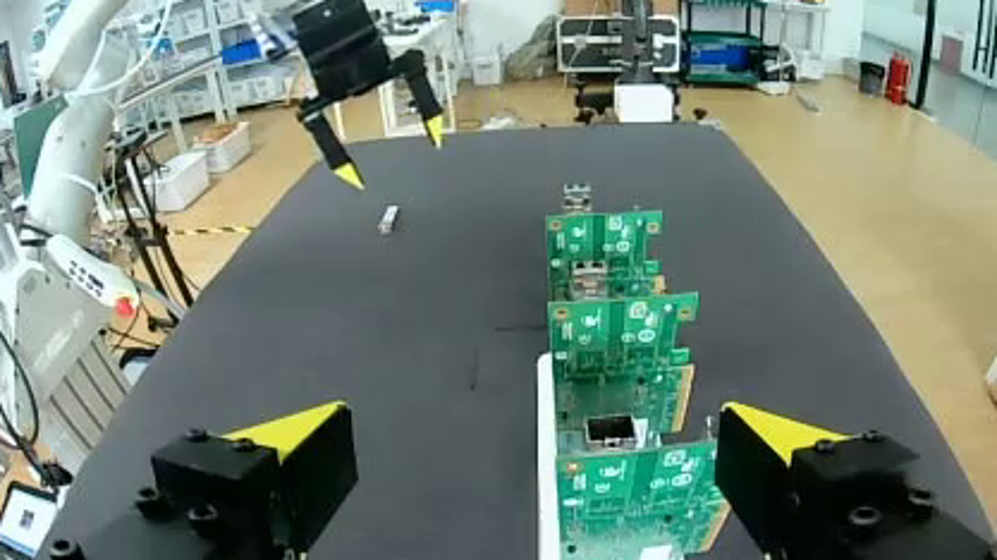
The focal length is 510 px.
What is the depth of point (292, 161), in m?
2.910
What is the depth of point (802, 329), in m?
0.390
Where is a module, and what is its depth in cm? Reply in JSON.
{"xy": [641, 503], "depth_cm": 16.0}
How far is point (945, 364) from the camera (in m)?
1.199
